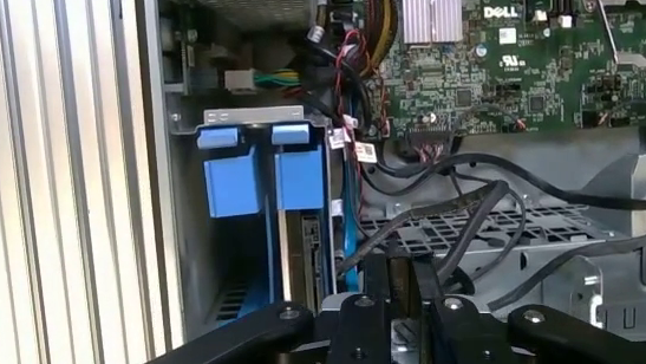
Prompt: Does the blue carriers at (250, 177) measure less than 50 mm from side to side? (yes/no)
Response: yes

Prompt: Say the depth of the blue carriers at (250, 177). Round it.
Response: About 21 cm from the camera.

